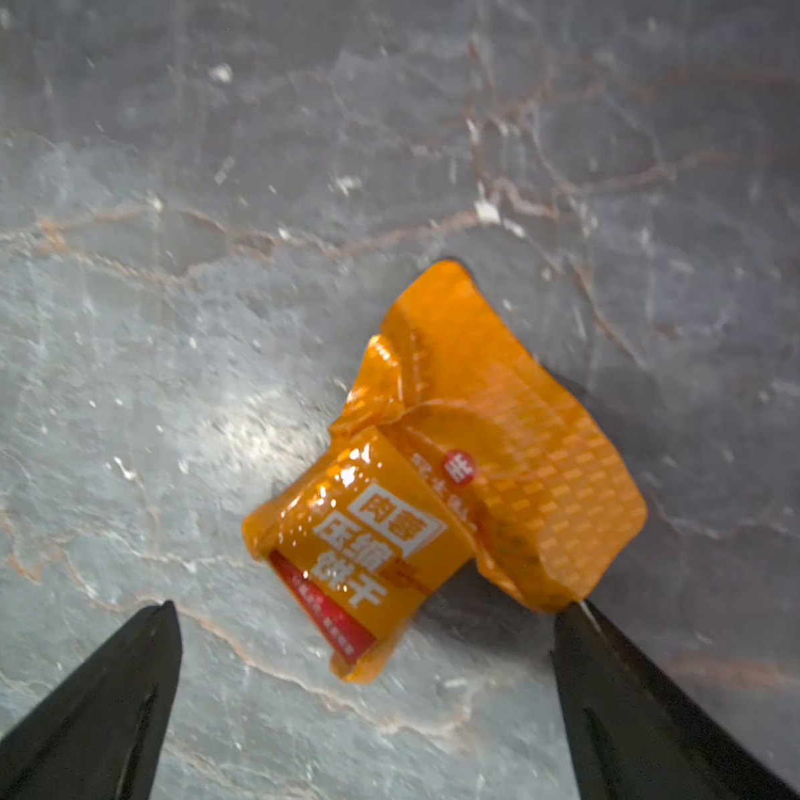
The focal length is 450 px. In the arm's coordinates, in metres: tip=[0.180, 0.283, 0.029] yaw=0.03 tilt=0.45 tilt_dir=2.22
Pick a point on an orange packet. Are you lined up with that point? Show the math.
Orange packet: pixel (469, 465)
Going straight down, the gripper lands at: (363, 640)
Gap right in the image ≈ 0.021 m
Gap up in the image ≈ 0.036 m
Image right, in the arm's axes = (cos(yaw), sin(yaw)) = (cos(0.03), sin(0.03)) = (1.000, 0.030)
Image up, in the arm's axes = (-sin(yaw), cos(yaw)) = (-0.030, 1.000)
Move = gap right · image right + gap up · image up = 0.021 · (1.000, 0.030) + 0.036 · (-0.030, 1.000) = (0.020, 0.037) m
New position = tip + move = (0.180, 0.283) + (0.020, 0.037) = (0.200, 0.320) m
Length of the move = √(0.020² + 0.037²) = 0.042 m
Lined up (within 0.02 m)? 0.042 ≥ 0.02, so no
